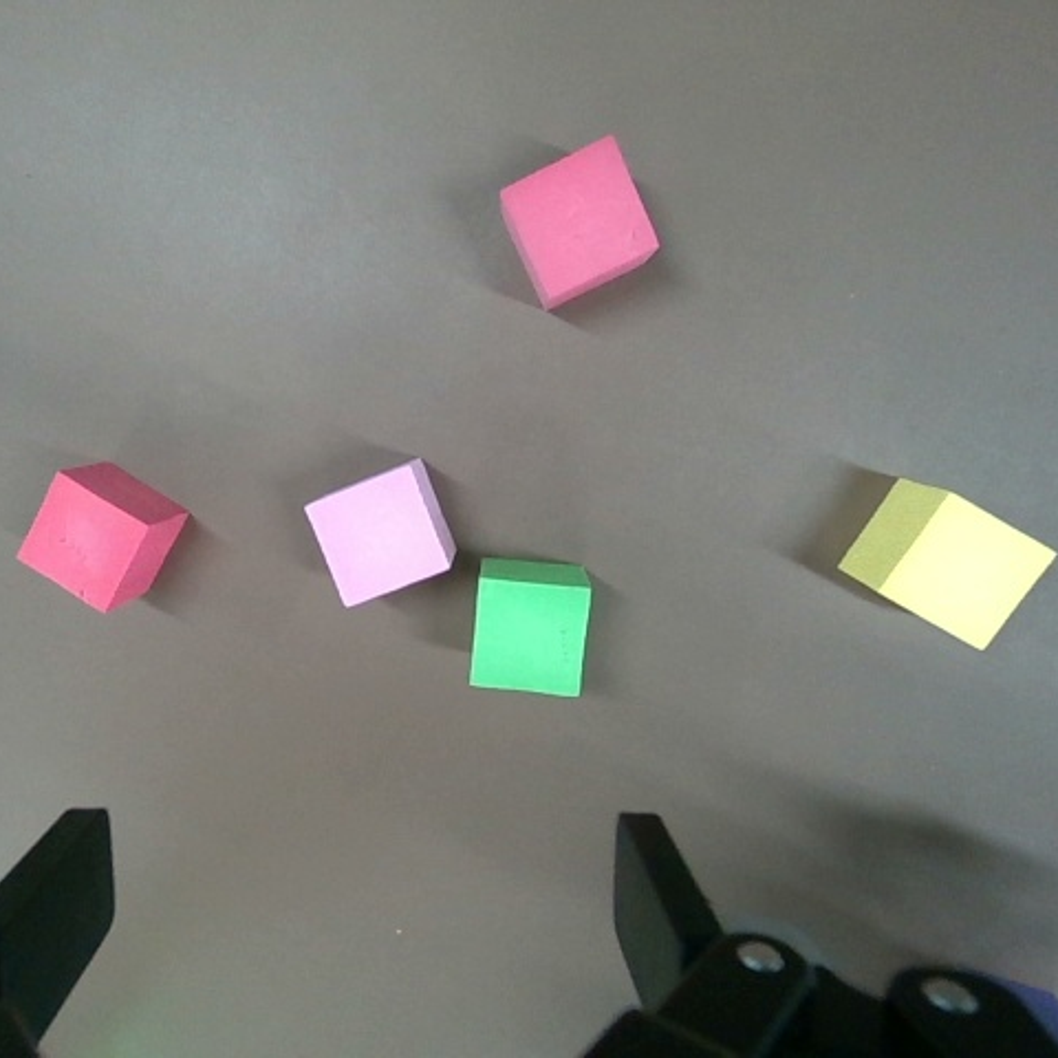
Q: If a scanner swept across the photo starting from its right edge, which would it reach first, the yellow block at column 946, row 560 or the green block at column 534, row 605?
A: The yellow block
Q: If the image is turned a quarter turn counterclockwise, does the yellow block at column 946, row 560 end up higher or lower than the green block at column 534, row 605?
A: Higher
Q: In top-left-origin pixel coordinates, is the y of the pale pink foam cube at column 578, row 221 minus the y of the yellow block at column 946, row 560 positive or negative?
A: Negative
